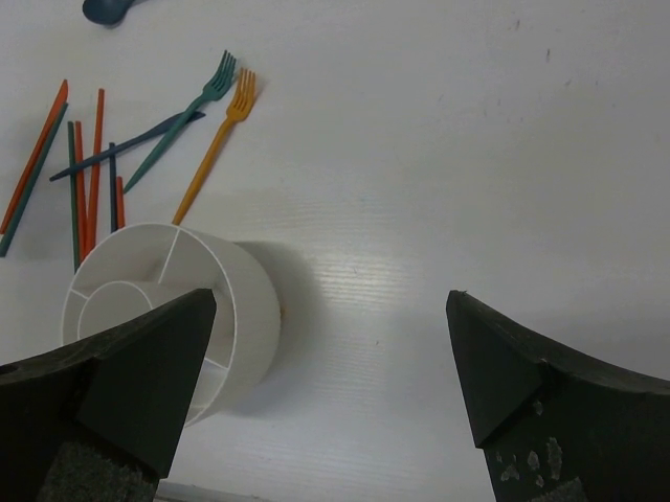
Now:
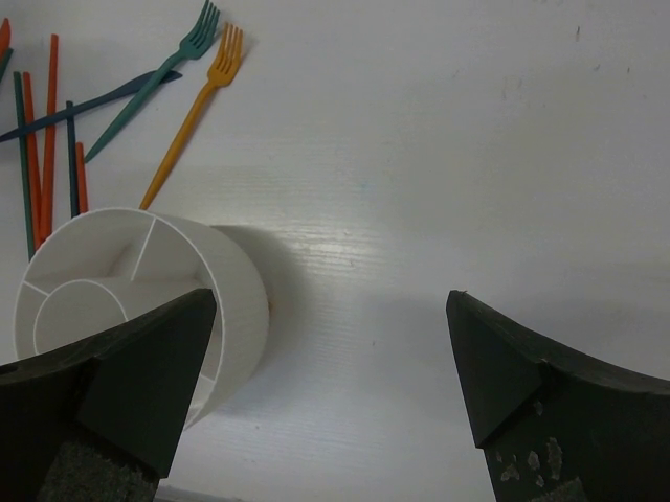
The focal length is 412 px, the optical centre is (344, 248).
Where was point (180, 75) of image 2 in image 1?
[203, 115]
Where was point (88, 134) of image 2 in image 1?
[127, 169]
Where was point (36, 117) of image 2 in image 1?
[84, 157]
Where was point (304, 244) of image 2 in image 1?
[311, 254]
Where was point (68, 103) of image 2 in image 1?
[111, 144]
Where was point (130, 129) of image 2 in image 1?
[161, 162]
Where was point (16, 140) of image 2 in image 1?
[67, 178]
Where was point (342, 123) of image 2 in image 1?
[343, 147]
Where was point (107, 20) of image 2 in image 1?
[144, 73]
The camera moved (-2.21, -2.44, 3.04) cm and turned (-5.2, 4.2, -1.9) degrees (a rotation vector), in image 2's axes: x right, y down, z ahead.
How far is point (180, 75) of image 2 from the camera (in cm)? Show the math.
Match in image 1: (203, 115)
Lens distortion: small
Without the rotation = (203, 115) rotated by (5.2, -4.2, 1.9) degrees = (168, 62)
Parallax in y = 62 - 75 = -13 px
Pixels from centre = 62 - 248 = -186 px
Depth = (focal length × move down - pixels from centre × move ahead) / parallax = (412 × (-2.44) - (-186) × 3.04) / (-13) = (-1005.28 - (-565.44)) / (-13) = -439.84 / (-13) = 33.8 cm
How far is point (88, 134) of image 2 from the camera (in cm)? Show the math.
Match in image 1: (127, 169)
Lens distortion: small
Without the rotation = (127, 169) rotated by (5.2, -4.2, 1.9) degrees = (85, 117)
Parallax in y = 117 - 134 = -17 px
Pixels from centre = 117 - 248 = -131 px
Depth = (focal length × move down - pixels from centre × move ahead) / parallax = (412 × (-2.44) - (-131) × 3.04) / (-17) = (-1005.28 - (-398.24)) / (-17) = -607.04 / (-17) = 35.7 cm
